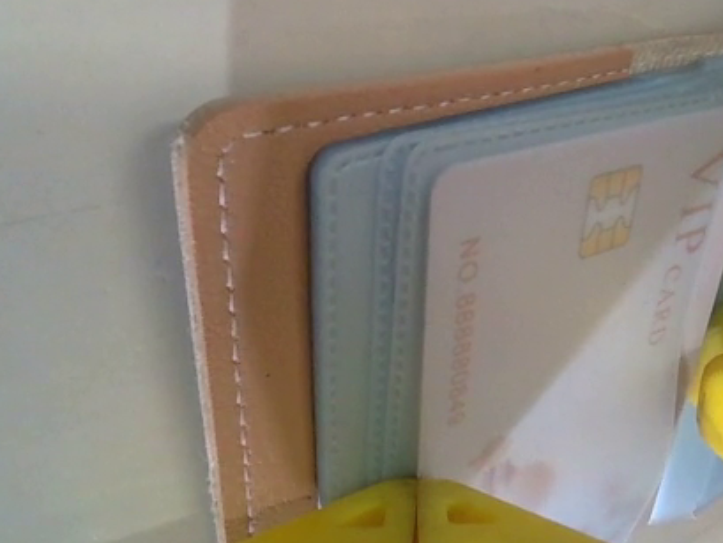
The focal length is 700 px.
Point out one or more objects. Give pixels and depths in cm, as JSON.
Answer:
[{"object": "gold chip", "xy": [608, 211], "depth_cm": 8.5}, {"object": "pale card", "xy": [545, 312], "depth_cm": 8.8}, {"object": "card holder", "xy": [220, 344], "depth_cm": 7.1}]

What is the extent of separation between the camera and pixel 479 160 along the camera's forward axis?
7.2 cm

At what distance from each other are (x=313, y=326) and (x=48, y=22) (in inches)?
1.46

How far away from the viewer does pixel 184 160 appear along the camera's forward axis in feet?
0.20

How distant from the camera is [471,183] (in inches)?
2.85

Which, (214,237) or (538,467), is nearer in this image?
(214,237)

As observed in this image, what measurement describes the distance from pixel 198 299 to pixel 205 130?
0.054 feet

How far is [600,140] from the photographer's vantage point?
7.9cm

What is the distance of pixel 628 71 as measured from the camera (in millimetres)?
86

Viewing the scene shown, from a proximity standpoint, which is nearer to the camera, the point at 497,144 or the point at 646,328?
the point at 497,144

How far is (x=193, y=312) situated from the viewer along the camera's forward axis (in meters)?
0.07

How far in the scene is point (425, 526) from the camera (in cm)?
7.6

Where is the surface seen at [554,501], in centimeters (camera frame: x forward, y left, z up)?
(10.8, -3.0, -3.6)

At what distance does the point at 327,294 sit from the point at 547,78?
0.04m

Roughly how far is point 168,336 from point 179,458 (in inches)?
0.64

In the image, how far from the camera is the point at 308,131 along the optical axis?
6.6cm

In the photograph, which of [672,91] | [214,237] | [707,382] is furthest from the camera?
[707,382]

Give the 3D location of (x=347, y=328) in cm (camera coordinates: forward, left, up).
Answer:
(7.4, 0.1, -0.6)
